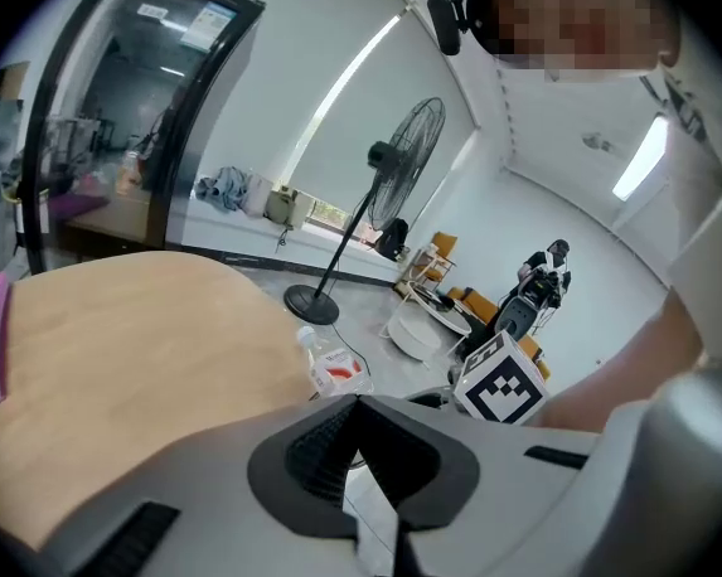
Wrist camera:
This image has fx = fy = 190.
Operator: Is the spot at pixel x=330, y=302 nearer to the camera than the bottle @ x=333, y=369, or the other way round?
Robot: bottle @ x=333, y=369
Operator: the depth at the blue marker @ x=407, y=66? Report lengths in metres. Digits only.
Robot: can't see any blue marker
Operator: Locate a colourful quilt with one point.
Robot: no colourful quilt in this image
